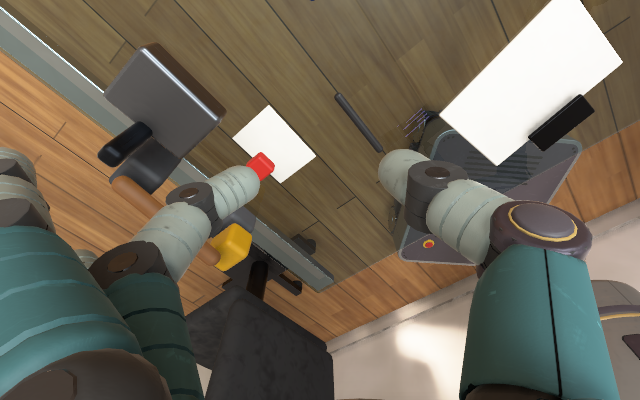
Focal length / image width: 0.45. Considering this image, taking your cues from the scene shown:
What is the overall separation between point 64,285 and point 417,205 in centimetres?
14.8

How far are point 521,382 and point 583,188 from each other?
1.88 m

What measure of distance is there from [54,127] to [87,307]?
1.67m

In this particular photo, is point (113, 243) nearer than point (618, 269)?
No

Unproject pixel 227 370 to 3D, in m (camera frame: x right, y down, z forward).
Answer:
(-0.264, 0.486, 0.853)

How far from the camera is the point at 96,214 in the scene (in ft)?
5.09

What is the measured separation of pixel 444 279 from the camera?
1855mm

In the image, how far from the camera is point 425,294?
76.26 inches

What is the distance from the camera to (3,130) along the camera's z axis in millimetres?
1290

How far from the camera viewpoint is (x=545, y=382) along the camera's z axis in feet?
0.24

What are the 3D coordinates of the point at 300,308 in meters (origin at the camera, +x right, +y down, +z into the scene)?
(-0.131, 0.730, 2.013)

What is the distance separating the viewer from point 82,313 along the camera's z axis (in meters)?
0.06

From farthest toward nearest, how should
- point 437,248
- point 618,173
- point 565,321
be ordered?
1. point 618,173
2. point 437,248
3. point 565,321

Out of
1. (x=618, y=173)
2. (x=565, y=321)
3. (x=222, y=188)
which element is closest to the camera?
(x=565, y=321)

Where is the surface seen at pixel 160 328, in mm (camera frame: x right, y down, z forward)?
(-54, 43, 101)

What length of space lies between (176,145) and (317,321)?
1.91 metres

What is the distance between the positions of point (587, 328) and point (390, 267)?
70.01 inches

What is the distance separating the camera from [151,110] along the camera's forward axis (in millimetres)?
415

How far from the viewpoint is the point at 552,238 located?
4.45 inches

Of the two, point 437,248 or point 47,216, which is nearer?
point 47,216

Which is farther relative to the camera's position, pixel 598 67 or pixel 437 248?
pixel 437 248

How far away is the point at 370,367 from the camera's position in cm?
190.1

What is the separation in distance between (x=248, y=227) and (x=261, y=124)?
197 millimetres
